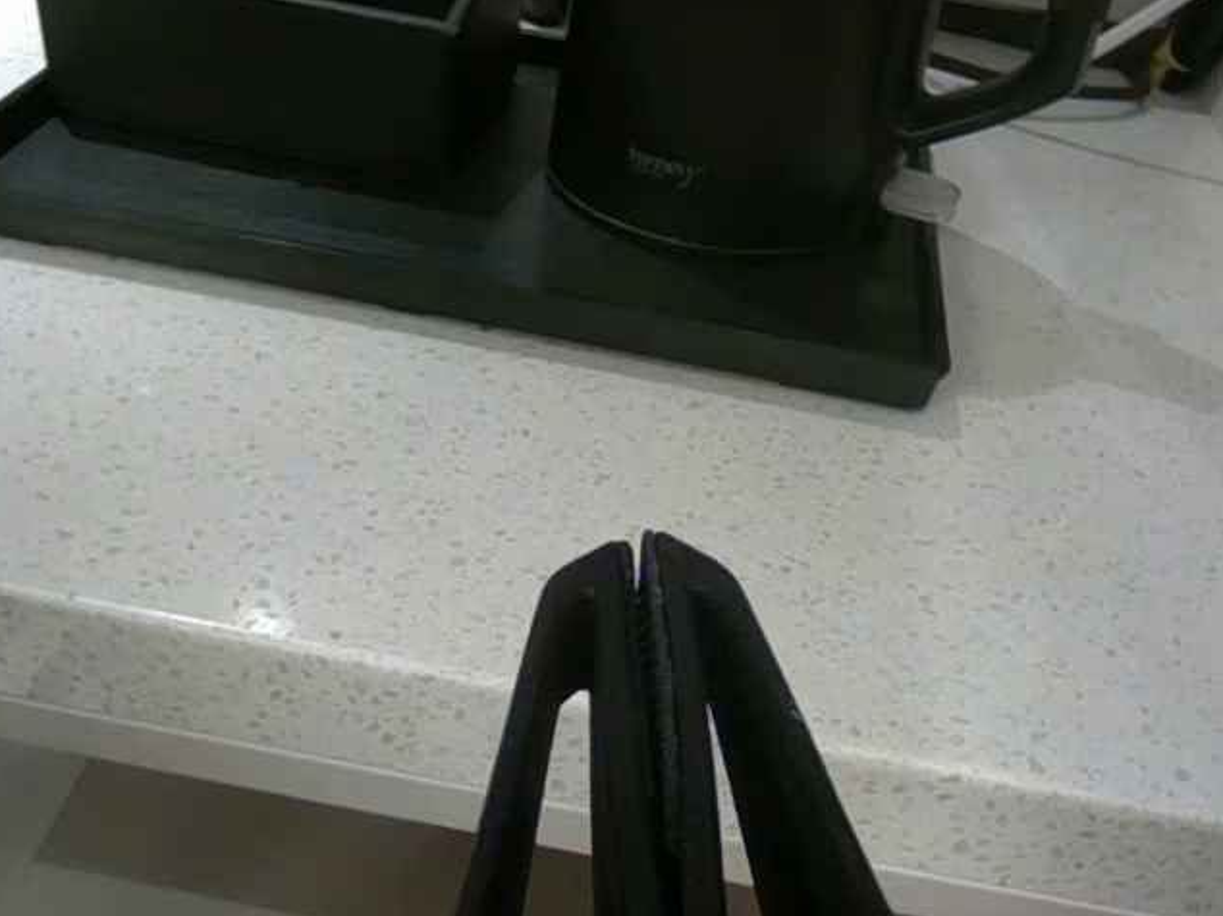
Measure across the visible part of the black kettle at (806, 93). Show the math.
Actual size ≈ 18.0 cm
Edge pixels: (558, 93), (1067, 93)
Apparent size = 1067 − 558 = 509 px
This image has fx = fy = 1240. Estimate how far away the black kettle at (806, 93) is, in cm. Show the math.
Distance from the camera = focal length × actual size / apparent size = 1240 × 18.0 / 509 = 43.9 cm
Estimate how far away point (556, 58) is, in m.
0.58
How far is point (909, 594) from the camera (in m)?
0.34
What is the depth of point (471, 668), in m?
0.29
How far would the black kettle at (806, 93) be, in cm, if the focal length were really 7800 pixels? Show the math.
Distance from the camera = focal length × actual size / apparent size = 7800 × 18.0 / 509 = 275.8 cm
